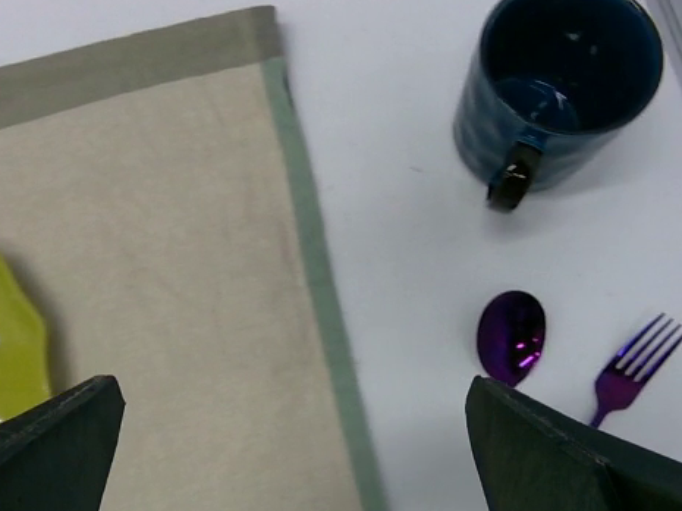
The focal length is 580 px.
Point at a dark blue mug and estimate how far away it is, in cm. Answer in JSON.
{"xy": [559, 82], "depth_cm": 34.4}
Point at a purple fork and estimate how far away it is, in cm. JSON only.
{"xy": [625, 375], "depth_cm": 32.8}
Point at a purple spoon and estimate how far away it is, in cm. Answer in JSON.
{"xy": [512, 336], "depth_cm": 31.6}
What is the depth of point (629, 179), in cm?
35.4
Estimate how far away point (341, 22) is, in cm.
38.6
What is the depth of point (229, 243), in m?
0.355
